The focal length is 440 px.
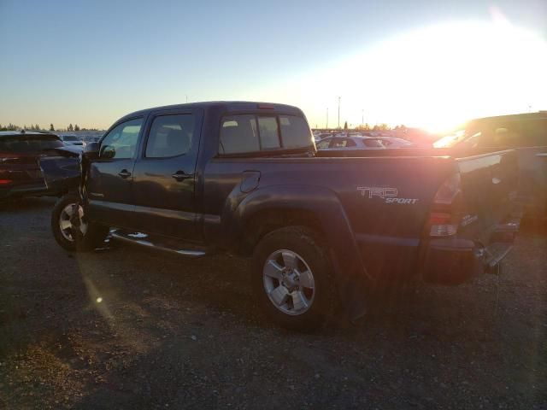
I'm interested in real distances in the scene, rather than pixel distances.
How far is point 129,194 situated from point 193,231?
1.14 metres

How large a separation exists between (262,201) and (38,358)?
2.01 meters

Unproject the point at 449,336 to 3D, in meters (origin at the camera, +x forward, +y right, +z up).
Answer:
(3.52, 1.40, -1.04)

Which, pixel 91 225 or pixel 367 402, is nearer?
pixel 367 402

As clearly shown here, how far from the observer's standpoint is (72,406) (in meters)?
2.64

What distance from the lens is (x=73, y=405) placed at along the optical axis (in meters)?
2.64

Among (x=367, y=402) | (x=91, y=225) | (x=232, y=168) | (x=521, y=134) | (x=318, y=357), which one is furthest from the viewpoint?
(x=521, y=134)

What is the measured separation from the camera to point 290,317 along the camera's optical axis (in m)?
3.55

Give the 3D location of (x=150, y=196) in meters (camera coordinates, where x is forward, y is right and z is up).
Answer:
(4.63, -1.28, 0.09)

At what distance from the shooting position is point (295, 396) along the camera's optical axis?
107 inches

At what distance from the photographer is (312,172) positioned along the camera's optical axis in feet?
11.0

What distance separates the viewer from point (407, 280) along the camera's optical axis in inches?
124

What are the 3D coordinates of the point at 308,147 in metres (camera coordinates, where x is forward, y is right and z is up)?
(5.35, 0.43, 0.70)

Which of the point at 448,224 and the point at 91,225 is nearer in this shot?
the point at 448,224

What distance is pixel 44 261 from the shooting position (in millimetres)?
5680

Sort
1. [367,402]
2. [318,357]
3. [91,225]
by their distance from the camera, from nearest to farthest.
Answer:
1. [367,402]
2. [318,357]
3. [91,225]

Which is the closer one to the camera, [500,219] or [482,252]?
[482,252]

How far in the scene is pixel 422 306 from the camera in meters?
4.11

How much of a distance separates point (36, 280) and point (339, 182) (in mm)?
3690

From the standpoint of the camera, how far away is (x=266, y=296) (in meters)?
3.70

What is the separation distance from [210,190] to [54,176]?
327cm

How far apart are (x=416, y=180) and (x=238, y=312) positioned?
6.65ft

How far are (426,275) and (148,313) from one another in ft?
8.09
